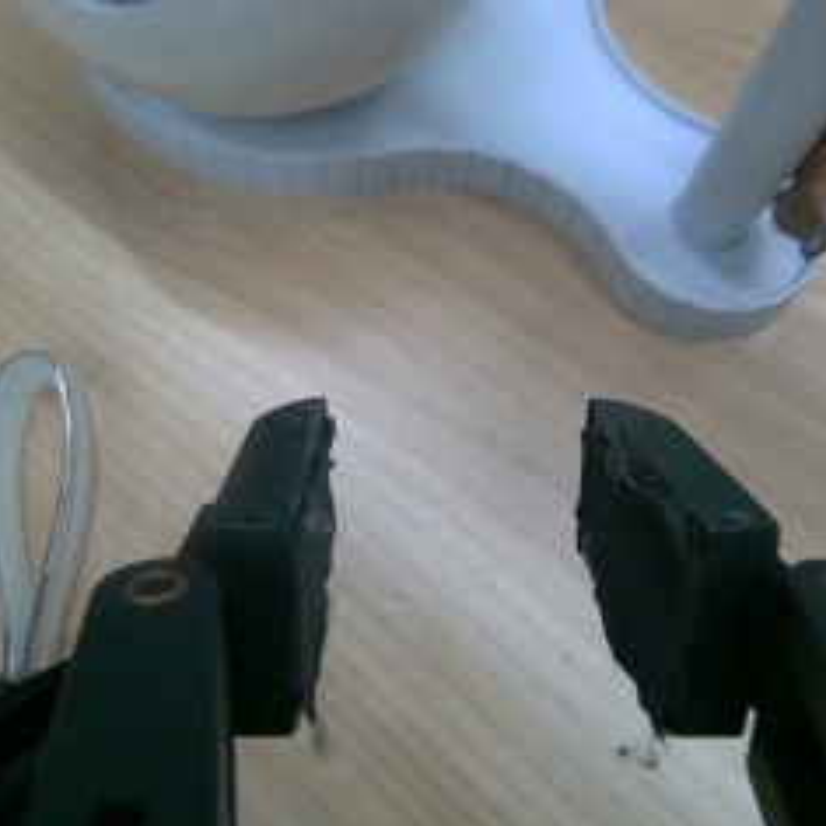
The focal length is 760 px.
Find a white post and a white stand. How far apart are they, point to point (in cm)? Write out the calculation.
White post: pixel (792, 82), depth: about 14.8 cm
White stand: pixel (526, 120), depth: about 20.8 cm
Offset across the image: about 4.5 cm
Depth offset = 20.8 - 14.8 = 6.0 cm
Distance = sqrt(offset across the image^2 + depth offset^2) = sqrt(4.5^2 + 6.0^2) = 7.5 cm
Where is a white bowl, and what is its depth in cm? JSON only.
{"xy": [225, 57], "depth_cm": 15.5}
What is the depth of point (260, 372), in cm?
19.5
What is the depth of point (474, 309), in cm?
20.2
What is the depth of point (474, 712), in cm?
16.6
